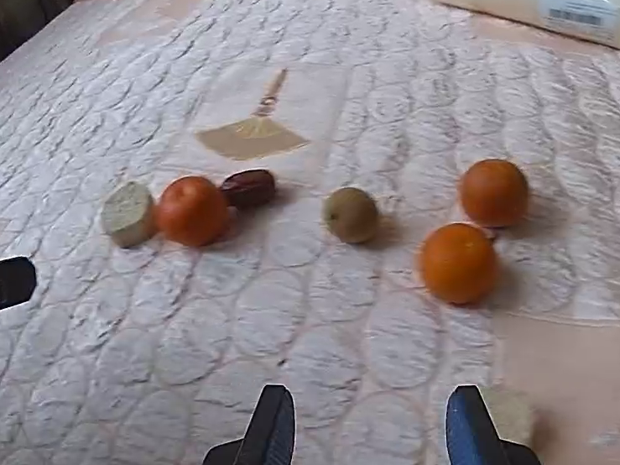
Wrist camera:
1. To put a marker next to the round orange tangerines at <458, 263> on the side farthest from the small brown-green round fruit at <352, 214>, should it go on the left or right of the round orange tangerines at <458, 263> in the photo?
right
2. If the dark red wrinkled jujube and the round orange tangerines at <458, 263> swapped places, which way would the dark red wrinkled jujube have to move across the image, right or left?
right
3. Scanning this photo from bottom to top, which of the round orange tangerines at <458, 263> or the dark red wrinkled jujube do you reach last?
the dark red wrinkled jujube
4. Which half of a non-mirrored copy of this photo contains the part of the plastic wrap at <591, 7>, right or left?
right
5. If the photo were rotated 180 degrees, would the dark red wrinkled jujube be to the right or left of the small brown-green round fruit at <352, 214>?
right
